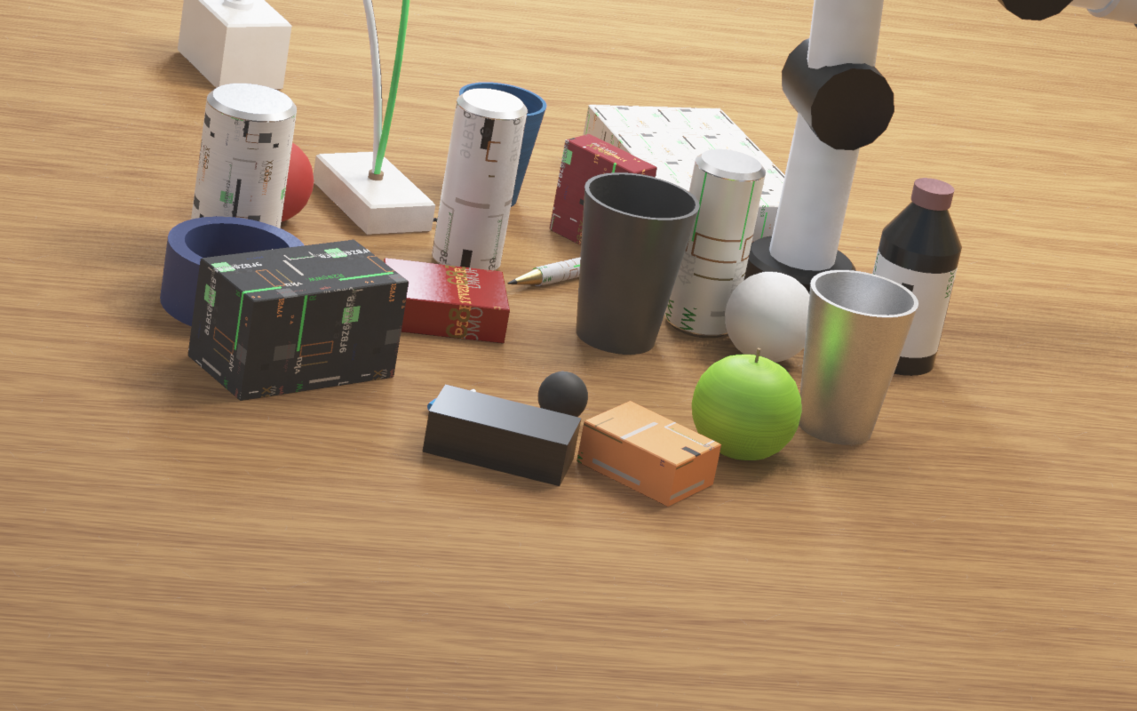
**Question:** Give me the range from the camera to the spot at x=100, y=186. Round it.
**Answer:** 2.5 m

**Question:** If I'm looking through this camera, how far away is the bottle seen at x=922, y=267? Round it.
**Answer:** 2.4 m

**Question:** How far does the camera sit from the can seen at x=479, y=179? Round it.
**Answer:** 2.4 m

**Question:** Which has more distance from the camera: the spot at x=1071, y=264 or the spot at x=706, y=463?
**Answer:** the spot at x=1071, y=264

